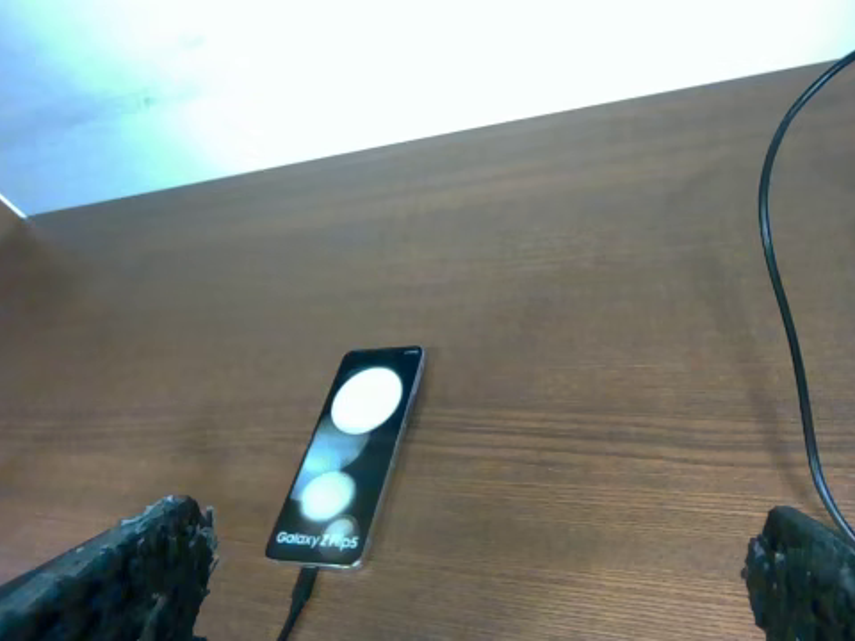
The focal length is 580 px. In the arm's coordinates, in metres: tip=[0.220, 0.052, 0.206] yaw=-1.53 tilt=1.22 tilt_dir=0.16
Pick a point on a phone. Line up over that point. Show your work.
Phone: at (319, 536)
Where the gripper would land: below the picture
Gap right in the picture: about -0.178 m
Gap up in the picture: about 0.110 m
Picture right, in the arm's axes = (cos(yaw), sin(yaw)) = (cos(-1.53), sin(-1.53)) = (0.041, -0.999)
Picture up, in the arm's axes = (-sin(yaw), cos(yaw)) = (0.999, 0.041)
Move = gap right * picture right + gap up * picture up = -0.178 * (0.041, -0.999) + 0.110 * (0.999, 0.041) = (0.103, 0.182) m
Target = tip + move = (0.220, 0.052) + (0.103, 0.182) = (0.323, 0.234) m
Distance to move = sqrt(0.103^2 + 0.182^2) = 0.209 m
Lined up before moving (within 0.02 m)? 0.209 >= 0.02, so no
